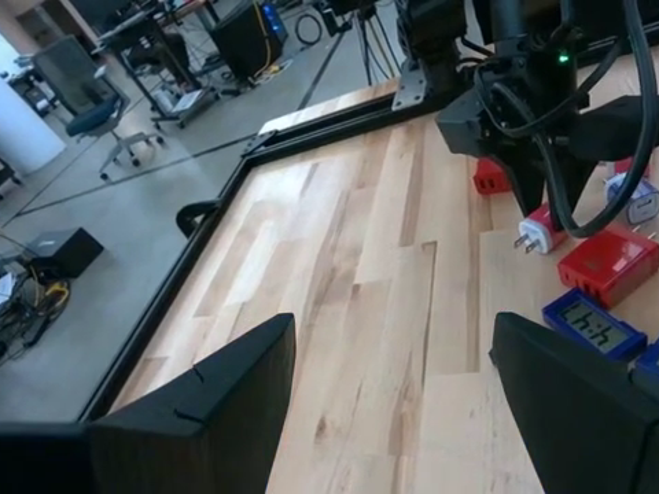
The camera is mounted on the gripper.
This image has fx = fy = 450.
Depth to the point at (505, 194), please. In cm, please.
That's 45.8 centimeters.

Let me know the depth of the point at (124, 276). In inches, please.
It's roughly 114.0 inches from the lens.

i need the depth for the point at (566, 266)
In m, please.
It's about 0.331 meters away.

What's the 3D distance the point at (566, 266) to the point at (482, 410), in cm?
About 12.8 centimeters, straight-line.

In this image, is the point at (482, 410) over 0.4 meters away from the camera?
no

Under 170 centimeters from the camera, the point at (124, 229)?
no

